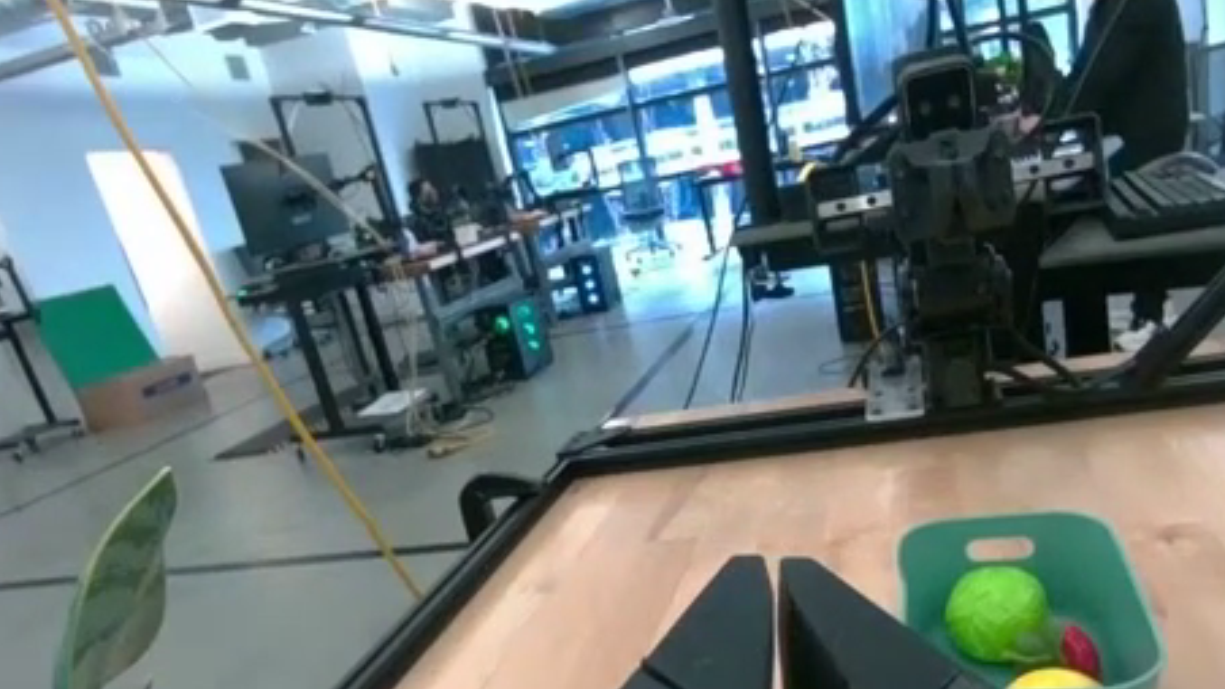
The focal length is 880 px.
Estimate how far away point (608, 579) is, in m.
0.614
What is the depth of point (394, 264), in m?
3.911
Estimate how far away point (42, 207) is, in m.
4.992
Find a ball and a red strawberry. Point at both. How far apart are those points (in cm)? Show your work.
Ball: pixel (1001, 630), depth ≈ 40.5 cm
Red strawberry: pixel (1080, 655), depth ≈ 38.7 cm
Difference in the image plane ≈ 3.0 cm
Depth difference = 40.5 - 38.7 = 1.8 cm
Straight-line distance = √(difference in the image plane² + depth difference²) = √(3.0² + 1.8²) = 3.5 cm
